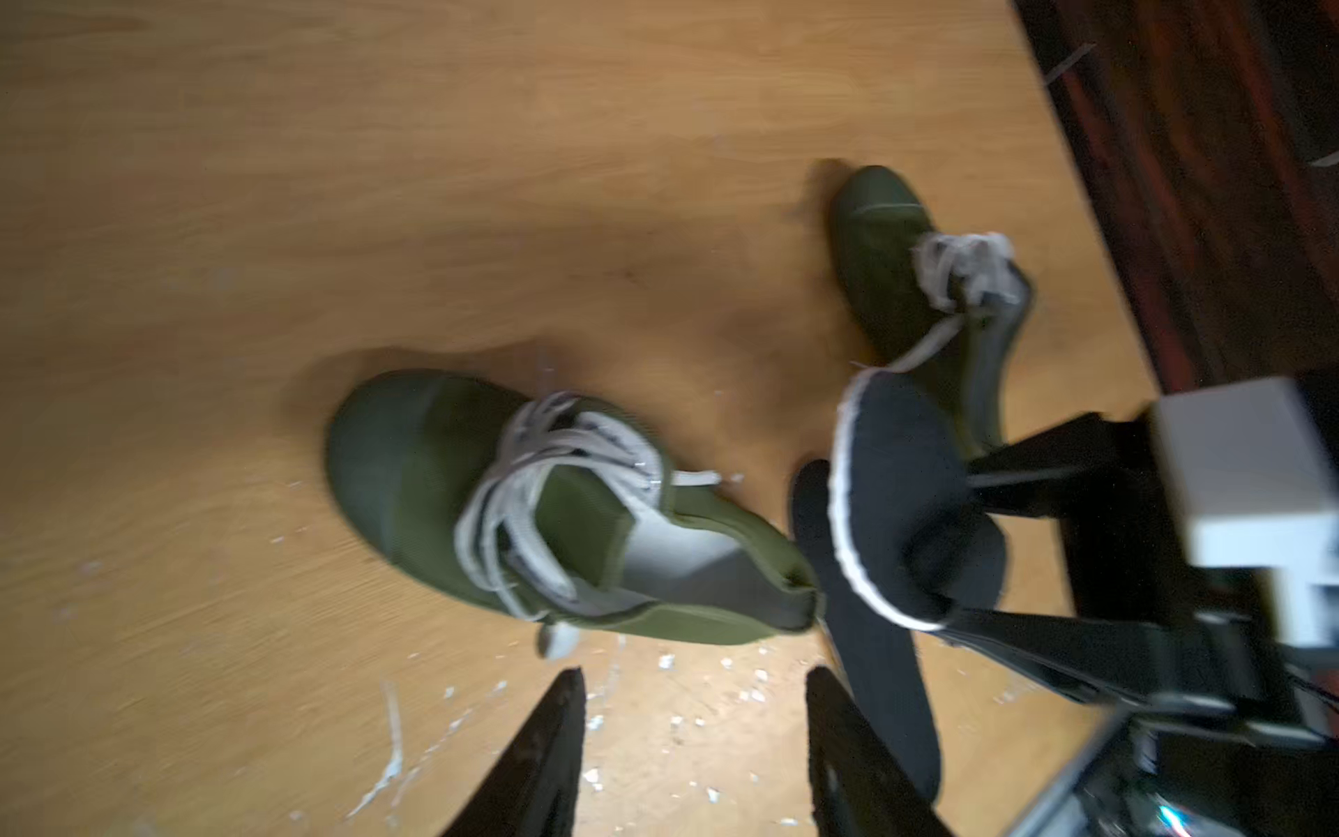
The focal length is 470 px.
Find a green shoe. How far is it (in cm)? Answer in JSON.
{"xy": [936, 291], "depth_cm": 30.6}
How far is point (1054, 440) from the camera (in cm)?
18.4
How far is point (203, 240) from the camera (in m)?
0.23
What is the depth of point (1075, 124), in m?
0.58
